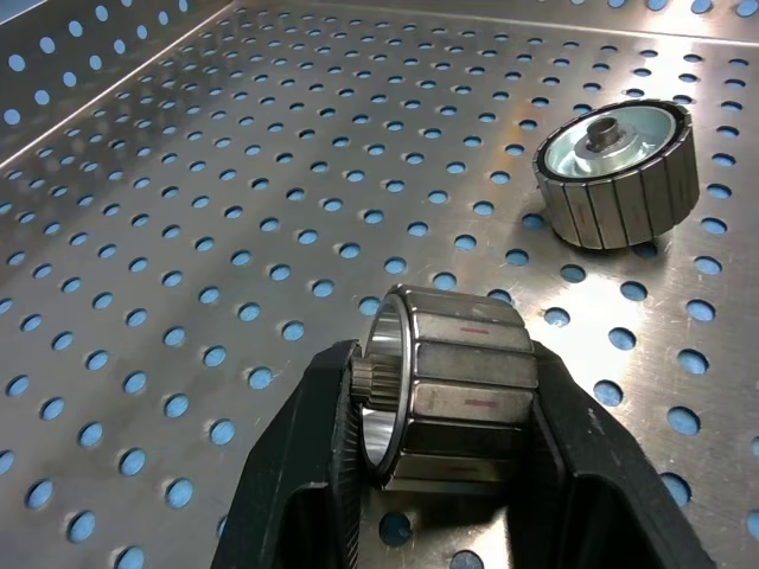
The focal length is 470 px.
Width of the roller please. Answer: Roughly 0.031 metres
